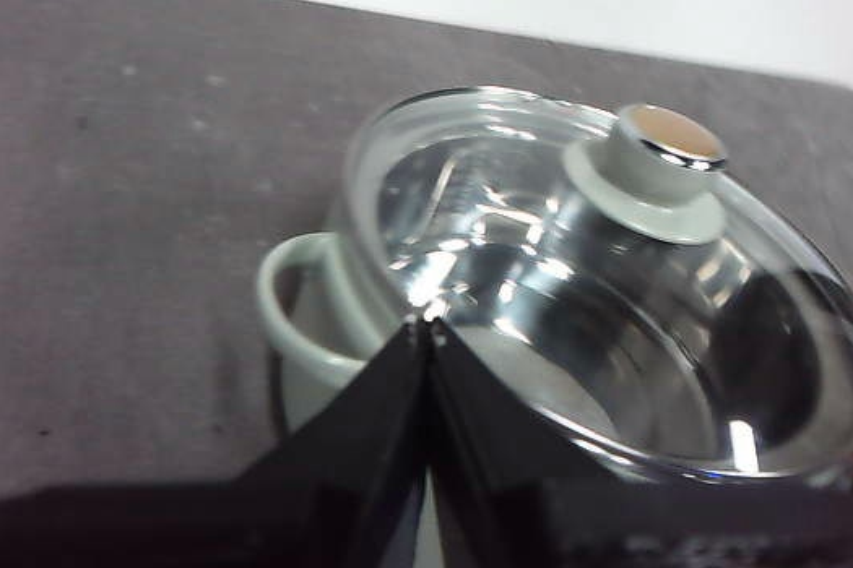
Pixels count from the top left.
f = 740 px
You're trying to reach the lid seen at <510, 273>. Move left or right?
Right.

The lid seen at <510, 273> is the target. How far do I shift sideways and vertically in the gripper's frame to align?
Right by 48 mm, down by 117 mm.

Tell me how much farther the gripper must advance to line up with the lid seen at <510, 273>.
259 mm.

